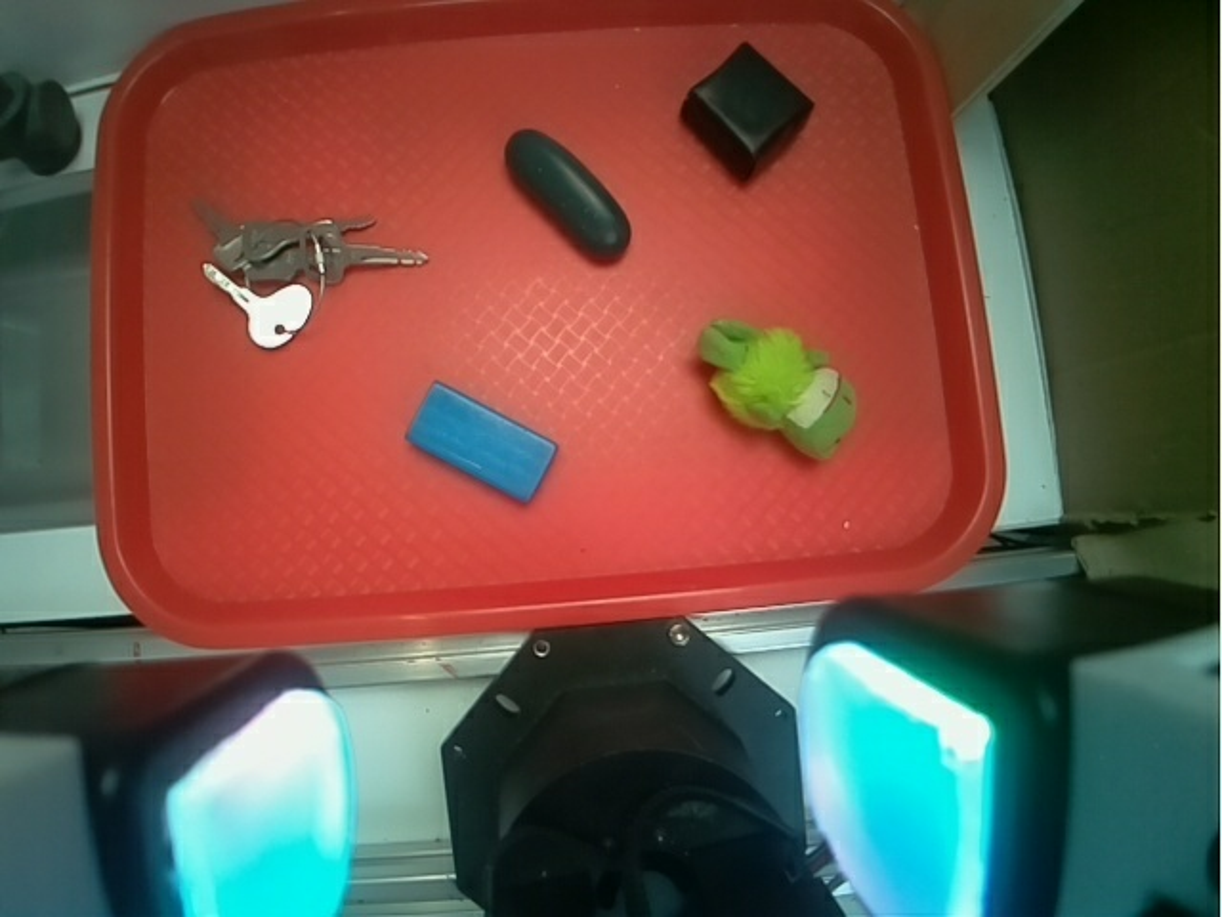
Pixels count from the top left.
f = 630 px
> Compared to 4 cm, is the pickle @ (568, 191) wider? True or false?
false
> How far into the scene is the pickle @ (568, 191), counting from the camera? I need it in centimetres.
Maybe 28.9 cm.
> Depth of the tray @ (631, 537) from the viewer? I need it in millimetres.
That's 294 mm.
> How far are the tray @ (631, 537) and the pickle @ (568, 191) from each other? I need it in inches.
Around 6.4 in, point to point.
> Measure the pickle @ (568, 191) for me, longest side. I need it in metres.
I'd put the pickle @ (568, 191) at 0.076 m.
